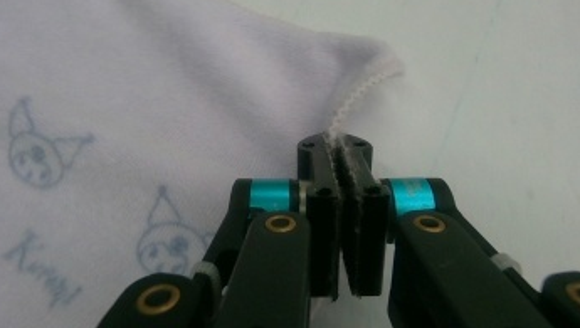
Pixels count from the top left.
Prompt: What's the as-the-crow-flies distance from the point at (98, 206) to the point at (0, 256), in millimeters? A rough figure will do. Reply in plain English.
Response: It comes to 29 mm.

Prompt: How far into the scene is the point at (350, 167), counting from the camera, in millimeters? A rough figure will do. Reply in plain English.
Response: Somewhere near 86 mm.

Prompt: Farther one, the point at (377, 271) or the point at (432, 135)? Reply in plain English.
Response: The point at (432, 135) sits farther back.

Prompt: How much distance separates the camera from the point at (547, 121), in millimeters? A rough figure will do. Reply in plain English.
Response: Maybe 122 mm.

